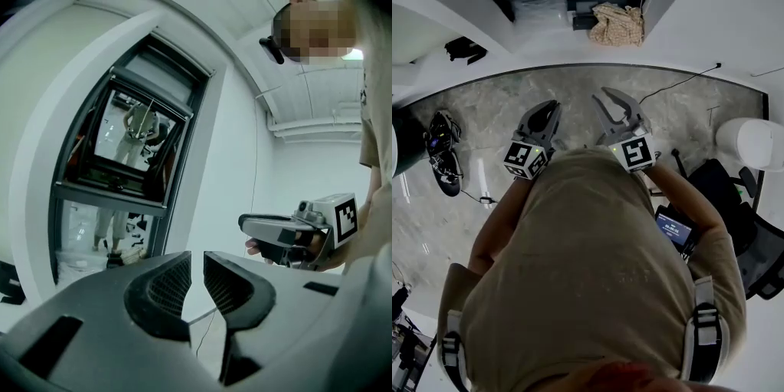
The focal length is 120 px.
1. quick check: the spot at pixel (248, 203) or the spot at pixel (158, 242) closer to cam?
the spot at pixel (158, 242)
2. I'd like the distance from the camera to the spot at pixel (278, 207).
157.8 cm
3. I want to know how far the spot at pixel (190, 147) is from the camera.
87.7 cm
4. What distance is the spot at pixel (163, 190) from the camera at?
93.0 cm
5. For this image, determine the depth of the spot at pixel (156, 251).
87.8 cm
6. depth of the spot at pixel (129, 184)
114.1 cm
